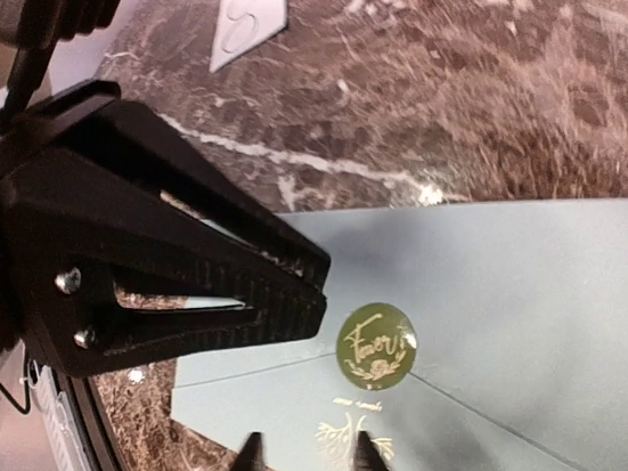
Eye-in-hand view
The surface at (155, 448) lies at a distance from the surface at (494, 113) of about 0.238 m.
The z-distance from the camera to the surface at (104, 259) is 0.075 m.
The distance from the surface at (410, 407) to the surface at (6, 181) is 0.130 m.
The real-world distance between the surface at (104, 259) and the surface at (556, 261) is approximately 0.124 m.
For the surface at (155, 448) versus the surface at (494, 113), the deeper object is the surface at (155, 448).
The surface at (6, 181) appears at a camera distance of 0.061 m.
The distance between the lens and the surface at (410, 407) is 0.119 m.
